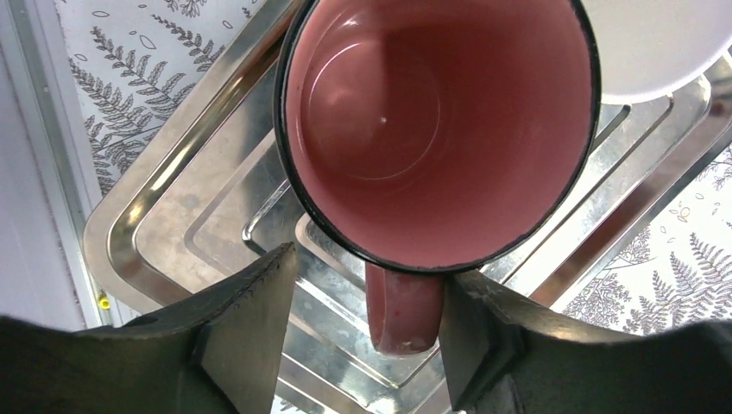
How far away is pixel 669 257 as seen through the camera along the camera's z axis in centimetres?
26.8

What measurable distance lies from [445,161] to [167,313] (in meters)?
0.116

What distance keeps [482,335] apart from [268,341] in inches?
2.41

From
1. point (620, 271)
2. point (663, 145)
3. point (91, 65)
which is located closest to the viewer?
point (91, 65)

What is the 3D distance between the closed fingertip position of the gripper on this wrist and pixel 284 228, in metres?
0.081

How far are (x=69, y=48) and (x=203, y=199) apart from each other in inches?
3.68

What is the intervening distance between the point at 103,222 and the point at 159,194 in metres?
0.030

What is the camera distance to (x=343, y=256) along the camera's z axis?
8.91 inches

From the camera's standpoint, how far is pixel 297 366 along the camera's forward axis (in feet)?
0.791

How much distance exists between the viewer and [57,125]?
0.202 metres

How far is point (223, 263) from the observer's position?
0.706 ft

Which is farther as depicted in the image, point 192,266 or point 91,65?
point 192,266

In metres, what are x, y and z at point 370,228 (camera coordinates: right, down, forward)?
(0.001, 0.005, 0.119)

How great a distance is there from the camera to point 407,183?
0.164 m

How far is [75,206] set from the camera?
226 millimetres

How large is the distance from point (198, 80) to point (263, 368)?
5.93 inches

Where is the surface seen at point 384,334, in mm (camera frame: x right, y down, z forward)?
(5, 40, 120)

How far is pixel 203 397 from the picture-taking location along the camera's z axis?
6.7 cm

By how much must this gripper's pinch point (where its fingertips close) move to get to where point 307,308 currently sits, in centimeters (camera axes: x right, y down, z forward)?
(-3.5, 4.2, 8.2)

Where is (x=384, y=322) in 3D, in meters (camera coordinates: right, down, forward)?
(0.005, 0.035, 0.118)

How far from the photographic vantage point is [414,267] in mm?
99

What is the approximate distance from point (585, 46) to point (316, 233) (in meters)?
0.163

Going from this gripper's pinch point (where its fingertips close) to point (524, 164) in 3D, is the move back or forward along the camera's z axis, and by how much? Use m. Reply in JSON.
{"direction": "back", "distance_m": 0.034}

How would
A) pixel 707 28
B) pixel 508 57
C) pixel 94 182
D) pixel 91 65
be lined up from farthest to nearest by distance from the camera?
1. pixel 94 182
2. pixel 91 65
3. pixel 707 28
4. pixel 508 57

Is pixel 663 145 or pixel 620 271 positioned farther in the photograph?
pixel 620 271

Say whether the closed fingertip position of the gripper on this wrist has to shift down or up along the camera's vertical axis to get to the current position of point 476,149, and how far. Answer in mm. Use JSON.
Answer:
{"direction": "up", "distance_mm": 42}

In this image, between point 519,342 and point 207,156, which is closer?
point 519,342
